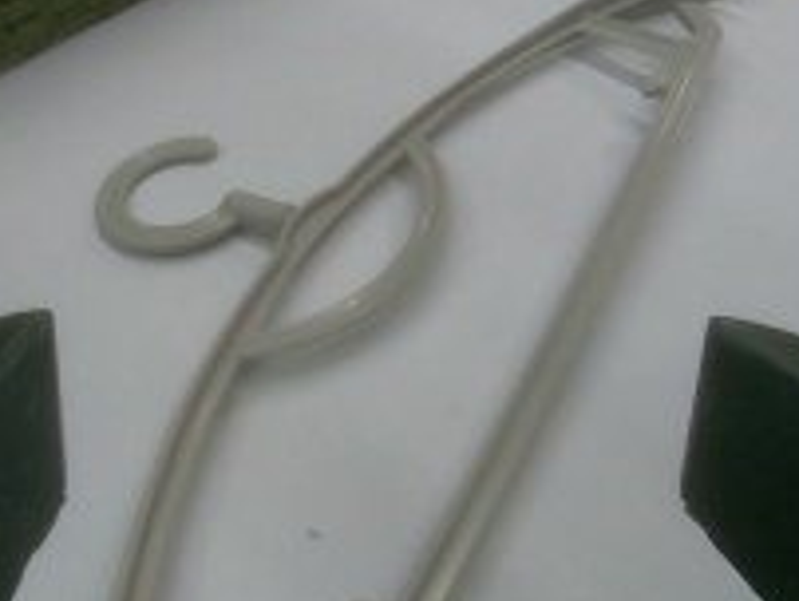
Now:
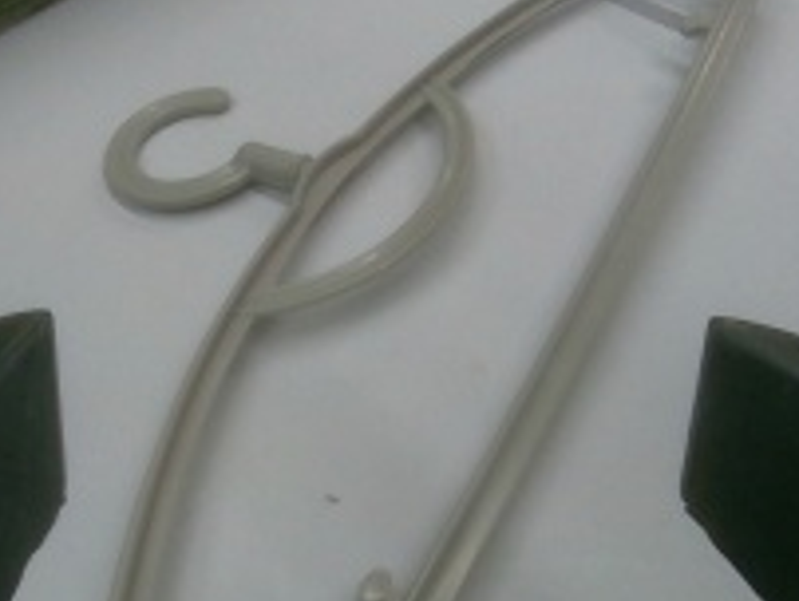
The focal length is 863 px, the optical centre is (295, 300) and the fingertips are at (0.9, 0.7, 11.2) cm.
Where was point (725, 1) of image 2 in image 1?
[682, 64]
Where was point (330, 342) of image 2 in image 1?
[312, 384]
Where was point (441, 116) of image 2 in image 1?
[416, 168]
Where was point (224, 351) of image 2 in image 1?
[211, 392]
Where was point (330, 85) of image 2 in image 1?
[312, 135]
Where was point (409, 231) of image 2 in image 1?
[388, 277]
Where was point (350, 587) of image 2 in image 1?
out of view
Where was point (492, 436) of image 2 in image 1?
[466, 473]
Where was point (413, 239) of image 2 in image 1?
[392, 285]
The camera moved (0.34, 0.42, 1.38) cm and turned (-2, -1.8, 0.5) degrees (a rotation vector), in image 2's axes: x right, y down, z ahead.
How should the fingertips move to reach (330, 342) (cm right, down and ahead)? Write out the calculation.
Match in image 1: (312, 384)
Lens distortion: small, but the shift is too small to rely on once the turn is undone
Depth by eye ≈ 25.3 cm
Right of the camera = (x - centre x) × depth / focal length = (330 - 295) × 25.3 / 863 = 1.0 cm
Down from the camera = (y - centre y) × depth / focal length = (342 - 300) × 25.3 / 863 = 1.2 cm
Offset = (right, down, depth) - fingertips = (1.0, 1.2, 25.3) - (0.9, 0.7, 11.2) = (0.1, 0.5, 14.1) cm
Is that point where the fingertips would close? no
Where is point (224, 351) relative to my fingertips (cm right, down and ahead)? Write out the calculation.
Match in image 1: (211, 392)
Lens distortion: small
With the camera's turn undone = (211, 392) rotated by (2, 1.8, -0.5) degrees = (239, 362)
Disparity in x = 239 - 224 = 15 px
Pixels from centre = 239 - 295 = -56 px
Depth = (focal length × move right - pixels from centre × move ahead) / disparity = (863 × 0.34 - (-56) × 1.38) / 15 = (293.42 - (-77.28)) / 15 = 370.7 / 15 = 24.7 cm
Right of the camera = (x - centre x) × depth / focal length = (224 - 295) × 24.7 / 863 = -2.0 cm
Down from the camera = (y - centre y) × depth / focal length = (351 - 300) × 24.7 / 863 = 1.5 cm
Offset = (right, down, depth) - fingertips = (-2.0, 1.5, 24.7) - (0.9, 0.7, 11.2) = (-2.9, 0.8, 13.5) cm
Is that point where the fingertips would close? no
